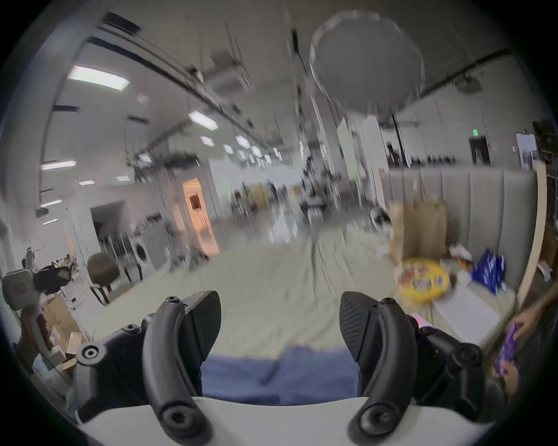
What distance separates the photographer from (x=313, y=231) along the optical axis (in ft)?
9.846

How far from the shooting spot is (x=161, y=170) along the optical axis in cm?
598.2

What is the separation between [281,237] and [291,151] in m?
4.560

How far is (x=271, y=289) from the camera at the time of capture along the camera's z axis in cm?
66.7

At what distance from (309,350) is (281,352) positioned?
76mm

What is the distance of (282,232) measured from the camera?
3.496 metres

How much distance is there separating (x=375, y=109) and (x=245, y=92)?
131.34 inches

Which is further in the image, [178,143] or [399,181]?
[178,143]

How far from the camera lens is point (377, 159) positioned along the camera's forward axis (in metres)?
2.641

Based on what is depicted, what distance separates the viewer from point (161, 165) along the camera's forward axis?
233.95 inches

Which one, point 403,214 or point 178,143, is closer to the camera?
point 403,214

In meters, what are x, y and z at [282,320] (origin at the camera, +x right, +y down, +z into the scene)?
(0.010, 0.314, 0.477)

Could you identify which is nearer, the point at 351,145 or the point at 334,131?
the point at 351,145

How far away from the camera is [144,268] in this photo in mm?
2274

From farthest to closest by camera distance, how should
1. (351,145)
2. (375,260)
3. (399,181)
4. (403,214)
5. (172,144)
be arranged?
(172,144) → (351,145) → (399,181) → (375,260) → (403,214)

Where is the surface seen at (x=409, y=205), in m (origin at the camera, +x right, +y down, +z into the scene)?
(0.449, -0.062, 0.454)

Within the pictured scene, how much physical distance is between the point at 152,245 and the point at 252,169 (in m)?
5.143

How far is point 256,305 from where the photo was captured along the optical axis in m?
0.583

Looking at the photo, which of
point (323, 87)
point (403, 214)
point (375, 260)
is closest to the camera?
point (403, 214)

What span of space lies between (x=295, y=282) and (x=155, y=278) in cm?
112.8

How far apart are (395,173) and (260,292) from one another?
104.4cm

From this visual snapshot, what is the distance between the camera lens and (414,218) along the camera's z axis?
45.5 cm

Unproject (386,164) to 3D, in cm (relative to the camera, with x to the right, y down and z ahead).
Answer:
(180.0, -99.1, 229.0)
